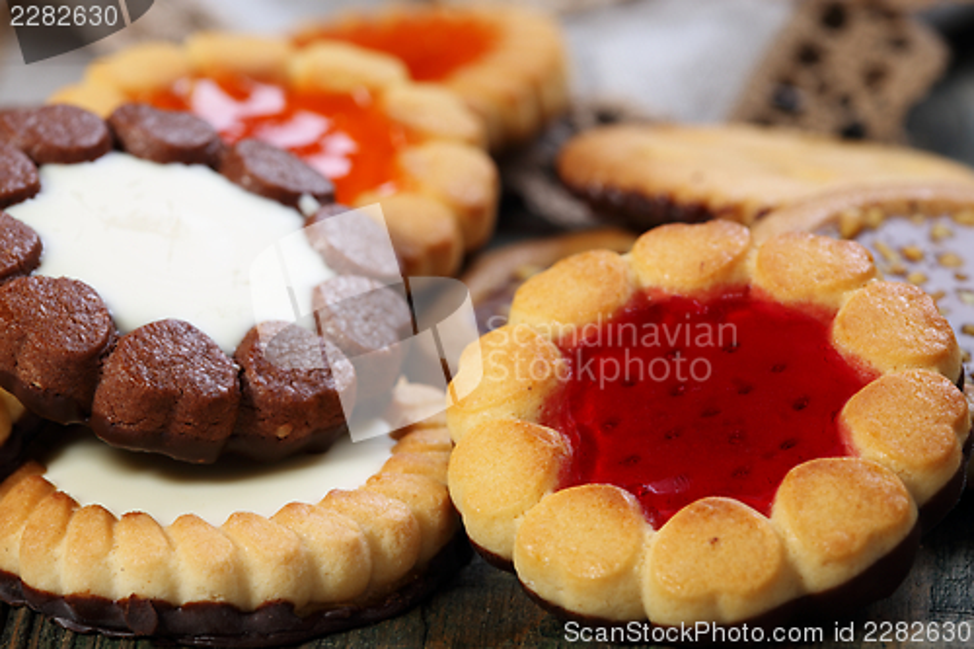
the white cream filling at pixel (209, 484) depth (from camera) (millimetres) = 182
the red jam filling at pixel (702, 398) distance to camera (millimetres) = 175
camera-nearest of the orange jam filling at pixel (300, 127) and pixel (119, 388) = pixel (119, 388)
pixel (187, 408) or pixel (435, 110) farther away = pixel (435, 110)
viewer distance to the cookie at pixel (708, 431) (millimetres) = 171
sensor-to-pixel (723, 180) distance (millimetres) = 233
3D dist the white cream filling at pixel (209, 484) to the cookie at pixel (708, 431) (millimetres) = 63
